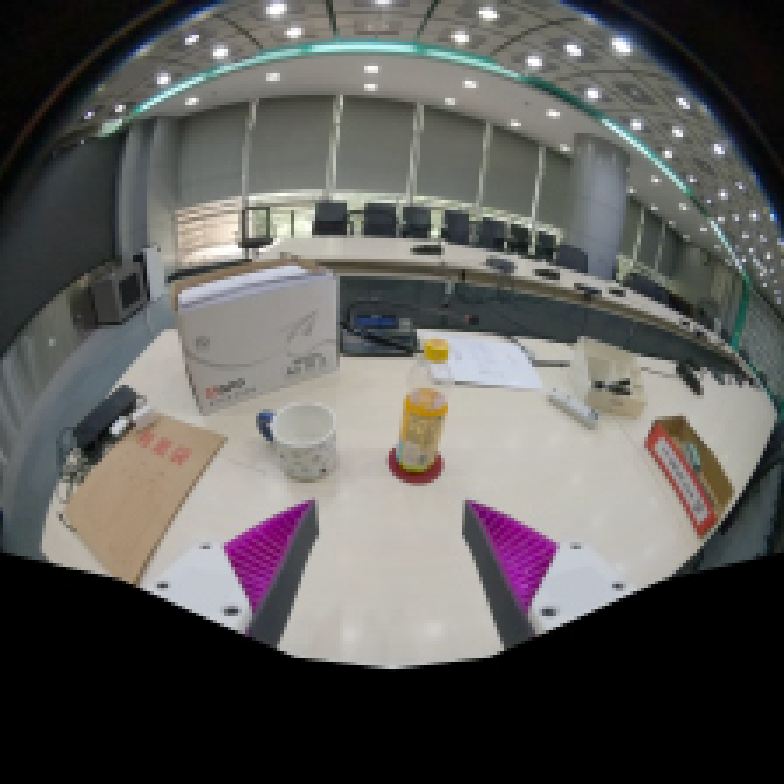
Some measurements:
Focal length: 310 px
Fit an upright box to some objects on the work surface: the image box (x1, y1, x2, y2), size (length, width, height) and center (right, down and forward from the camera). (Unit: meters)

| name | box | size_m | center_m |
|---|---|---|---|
| white mug | [256, 402, 336, 480] | [0.125, 0.097, 0.082] | [-0.145, 0.079, 0.445] |

